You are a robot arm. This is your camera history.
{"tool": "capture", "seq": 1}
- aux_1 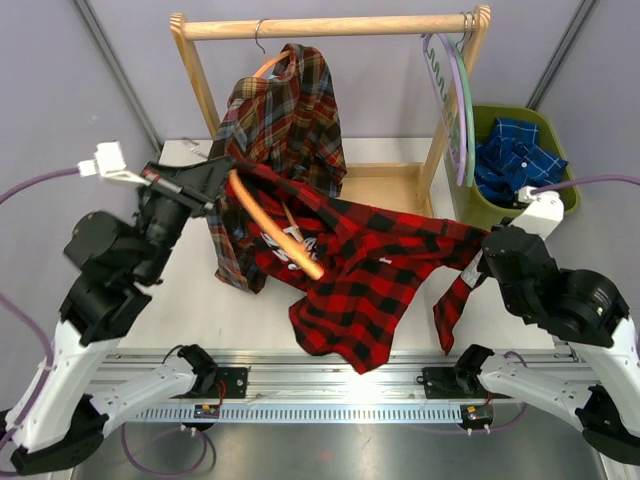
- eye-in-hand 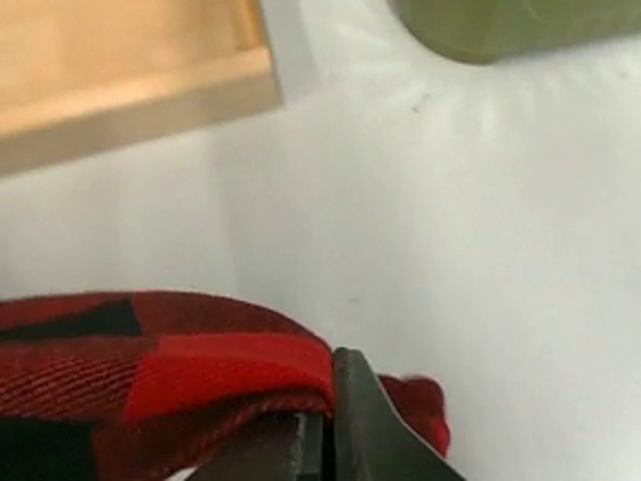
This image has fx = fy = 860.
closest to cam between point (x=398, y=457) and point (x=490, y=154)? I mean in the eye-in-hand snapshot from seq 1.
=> point (x=398, y=457)
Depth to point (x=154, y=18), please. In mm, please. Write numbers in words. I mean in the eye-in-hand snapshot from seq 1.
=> five hundred forty-one millimetres
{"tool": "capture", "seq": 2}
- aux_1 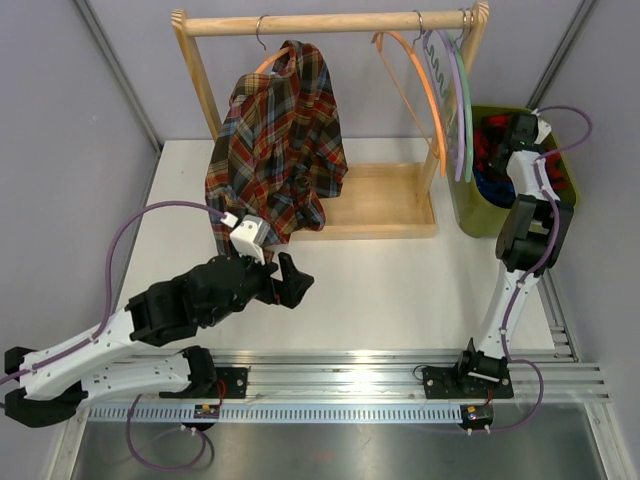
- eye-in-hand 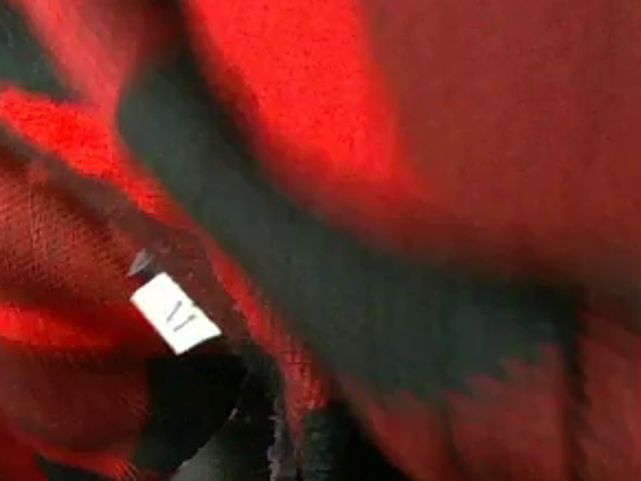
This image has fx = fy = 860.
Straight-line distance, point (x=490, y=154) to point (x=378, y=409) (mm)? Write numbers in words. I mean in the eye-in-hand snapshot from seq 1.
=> four hundred ten millimetres
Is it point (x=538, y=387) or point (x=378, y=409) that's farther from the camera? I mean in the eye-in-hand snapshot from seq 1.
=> point (x=538, y=387)
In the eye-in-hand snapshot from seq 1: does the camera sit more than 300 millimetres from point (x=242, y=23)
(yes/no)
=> yes
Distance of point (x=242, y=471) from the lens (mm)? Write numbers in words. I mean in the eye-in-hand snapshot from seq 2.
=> ninety-two millimetres
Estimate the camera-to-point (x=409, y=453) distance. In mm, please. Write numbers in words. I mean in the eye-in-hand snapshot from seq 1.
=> ninety-six millimetres
